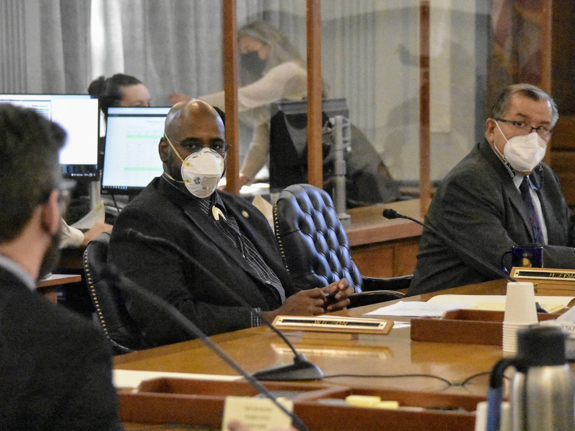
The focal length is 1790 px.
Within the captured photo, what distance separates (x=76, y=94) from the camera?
857cm

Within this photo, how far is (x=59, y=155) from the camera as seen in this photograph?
257 cm

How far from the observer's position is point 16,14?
1001 cm

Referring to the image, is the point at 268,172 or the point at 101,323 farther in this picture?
the point at 268,172

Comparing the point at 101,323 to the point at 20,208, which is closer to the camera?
the point at 20,208

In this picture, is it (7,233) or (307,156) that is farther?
(307,156)

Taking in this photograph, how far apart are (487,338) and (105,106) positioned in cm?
547

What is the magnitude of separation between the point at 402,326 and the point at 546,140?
9.36 ft

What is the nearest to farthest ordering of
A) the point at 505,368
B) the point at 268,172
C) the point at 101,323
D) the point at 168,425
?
the point at 505,368
the point at 168,425
the point at 101,323
the point at 268,172

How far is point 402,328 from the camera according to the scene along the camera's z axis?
4.45 meters

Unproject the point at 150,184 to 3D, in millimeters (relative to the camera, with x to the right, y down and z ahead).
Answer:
(-426, -97, 5588)

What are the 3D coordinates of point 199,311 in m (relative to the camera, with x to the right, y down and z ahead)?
(-0.25, 0.27, 5.01)

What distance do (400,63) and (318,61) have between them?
6.57ft

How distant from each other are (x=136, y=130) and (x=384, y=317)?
4.05 meters

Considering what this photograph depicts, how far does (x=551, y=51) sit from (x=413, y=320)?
8818 millimetres

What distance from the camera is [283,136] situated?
968cm

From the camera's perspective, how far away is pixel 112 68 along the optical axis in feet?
33.3

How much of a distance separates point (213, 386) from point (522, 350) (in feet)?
3.22

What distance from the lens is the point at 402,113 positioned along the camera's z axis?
11.7 meters

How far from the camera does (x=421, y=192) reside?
11.6m

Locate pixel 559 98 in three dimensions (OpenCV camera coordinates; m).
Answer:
(1.95, -0.84, 12.86)

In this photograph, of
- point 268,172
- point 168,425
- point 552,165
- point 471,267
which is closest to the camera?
point 168,425

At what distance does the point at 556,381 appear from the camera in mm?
2124
